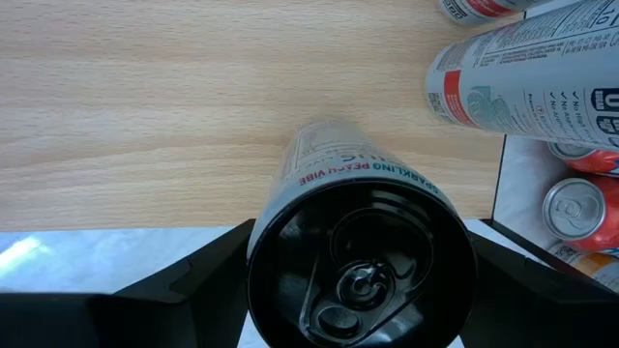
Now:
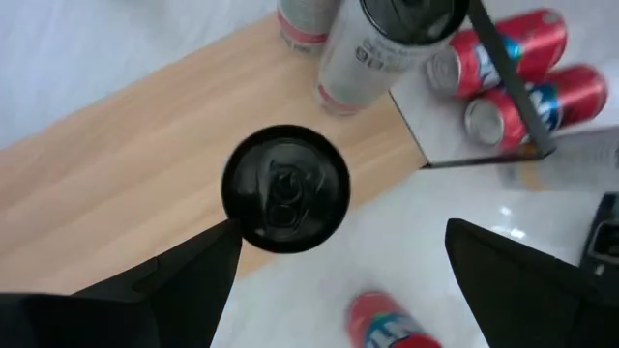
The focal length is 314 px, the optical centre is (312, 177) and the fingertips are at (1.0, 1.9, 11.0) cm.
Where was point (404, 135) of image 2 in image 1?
[491, 178]
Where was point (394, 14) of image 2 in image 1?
out of view
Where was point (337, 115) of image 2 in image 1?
[440, 114]
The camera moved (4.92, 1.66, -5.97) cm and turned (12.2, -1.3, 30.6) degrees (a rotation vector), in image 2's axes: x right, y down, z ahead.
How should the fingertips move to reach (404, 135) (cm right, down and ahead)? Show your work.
Match in image 1: (491, 178)
Lens distortion: small
With the camera's turn undone = (491, 178) rotated by (-12.2, 1.3, -30.6) degrees = (491, 148)
Disparity in x = 491 - 404 = 87 px
Pixels from centre = 491 - 312 = 179 px
Depth = (focal length * move right - pixels from centre * move ahead) / disparity = (314 * 4.92 - 179 * (-5.97)) / 87 = (1544.88 - (-1068.63)) / 87 = 2613.51 / 87 = 30.0 cm
Right of the camera = (x - centre x) * depth / focal length = (404 - 312) * 30.0 / 314 = 8.8 cm
Down from the camera = (y - centre y) * depth / focal length = (135 - 177) * 30.0 / 314 = -4.0 cm
Offset = (right, down, depth) - fingertips = (8.8, -4.0, 30.0) - (1.0, 1.9, 11.0) = (7.8, -5.9, 19.0) cm
Is that point where the fingertips would close? no
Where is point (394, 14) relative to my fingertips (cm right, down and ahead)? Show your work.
Match in image 1: out of view, so can't triangulate
Depth by eye ≈ 14.0 cm
Right of the camera = (x - centre x) * depth / focal length = (394 - 312) * 14.0 / 314 = 3.7 cm
Down from the camera = (y - centre y) * depth / focal length = (14 - 177) * 14.0 / 314 = -7.3 cm
Offset = (right, down, depth) - fingertips = (3.7, -7.3, 14.0) - (1.0, 1.9, 11.0) = (2.7, -9.2, 3.0) cm
Is that point where the fingertips would close? no
